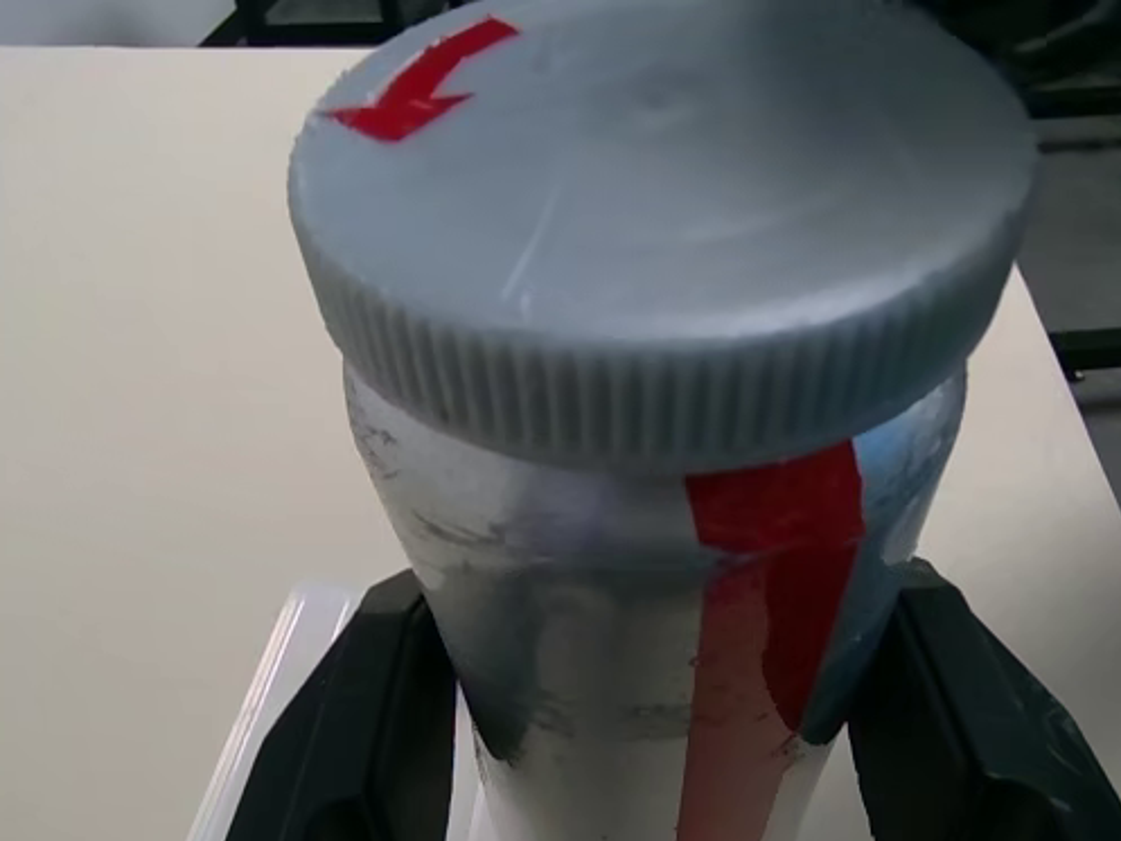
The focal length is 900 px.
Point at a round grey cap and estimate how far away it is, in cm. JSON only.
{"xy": [625, 235], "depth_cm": 5.5}
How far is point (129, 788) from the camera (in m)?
0.22
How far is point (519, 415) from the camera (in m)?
0.06
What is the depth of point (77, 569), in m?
0.26
